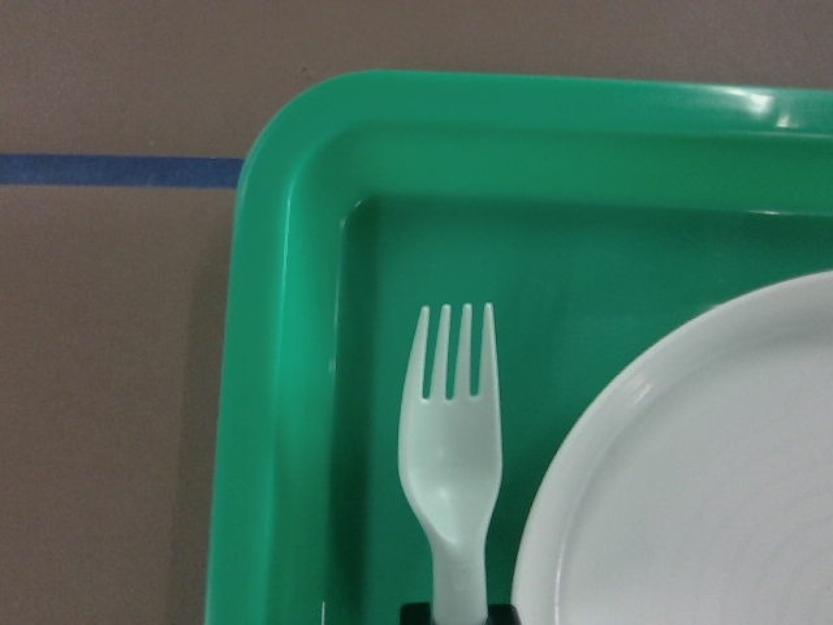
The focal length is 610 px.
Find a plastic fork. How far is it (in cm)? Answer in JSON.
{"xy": [450, 456], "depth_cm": 14.6}
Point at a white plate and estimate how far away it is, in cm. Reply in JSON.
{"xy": [703, 495], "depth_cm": 17.0}
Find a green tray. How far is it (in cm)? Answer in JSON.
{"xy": [280, 392], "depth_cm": 15.1}
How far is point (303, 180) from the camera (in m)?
0.157
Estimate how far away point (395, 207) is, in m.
0.181
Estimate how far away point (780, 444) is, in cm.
17.1
